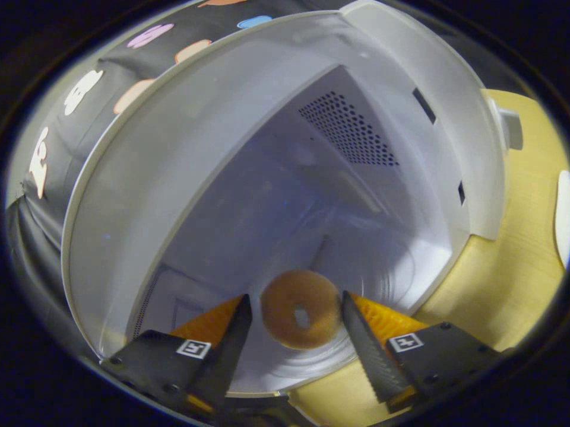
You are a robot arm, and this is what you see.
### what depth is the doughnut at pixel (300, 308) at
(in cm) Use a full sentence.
From the viewpoint of this photo, the doughnut at pixel (300, 308) is 12.3 centimeters away.

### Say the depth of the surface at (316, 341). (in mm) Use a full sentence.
The range from the camera to the surface at (316, 341) is 105 millimeters.

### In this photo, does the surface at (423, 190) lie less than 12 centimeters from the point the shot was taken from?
yes

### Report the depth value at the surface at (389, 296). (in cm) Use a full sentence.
Measured from the camera, the surface at (389, 296) is 14.1 centimeters away.

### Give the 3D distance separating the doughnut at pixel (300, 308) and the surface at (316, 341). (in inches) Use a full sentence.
The 3D distance between the doughnut at pixel (300, 308) and the surface at (316, 341) comes to 1.3 inches.

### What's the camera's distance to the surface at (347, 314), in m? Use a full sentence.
The surface at (347, 314) lies at roughly 0.118 meters from the camera.

